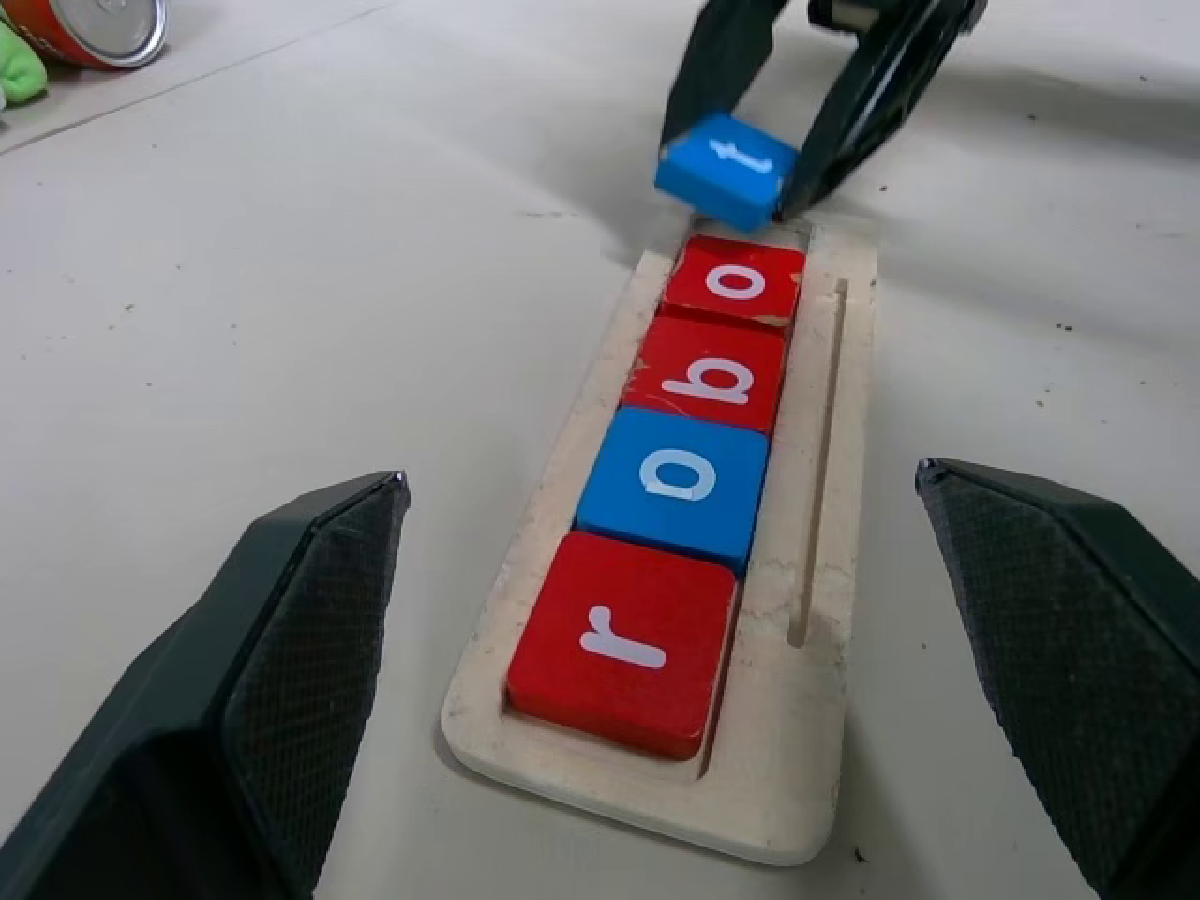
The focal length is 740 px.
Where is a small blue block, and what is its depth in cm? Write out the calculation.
Location: (677, 482)
Edges: (597, 461), (756, 505)
Size in the image = sqrt((756 - 597)^2 + (505 - 461)^2) = 165 px
True size: about 3.1 cm
Distance from the camera = focal length * true size / size in the image = 740 * 3.1 / 165 = 13.9 cm
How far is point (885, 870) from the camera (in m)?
0.102
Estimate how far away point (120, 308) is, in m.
0.189
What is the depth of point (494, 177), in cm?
23.4
